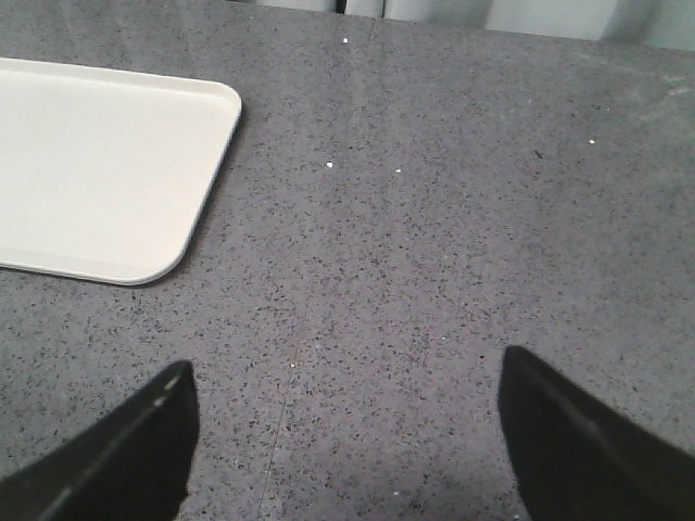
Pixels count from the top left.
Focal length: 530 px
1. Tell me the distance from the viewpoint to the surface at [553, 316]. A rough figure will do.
It's roughly 0.37 m from the lens.
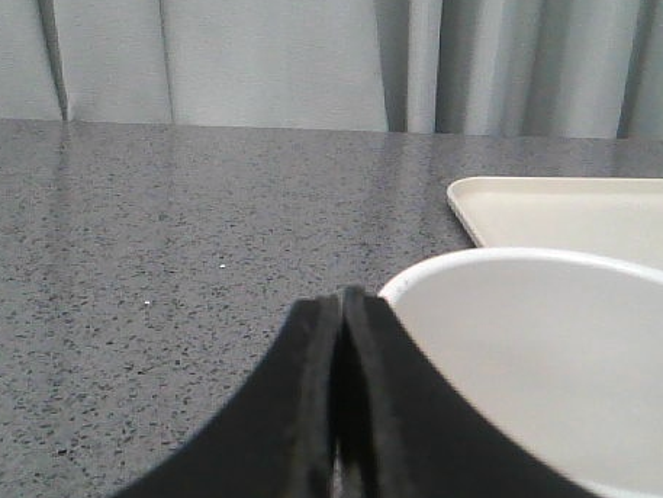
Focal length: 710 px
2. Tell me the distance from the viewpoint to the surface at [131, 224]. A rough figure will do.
It's roughly 0.41 m from the lens.
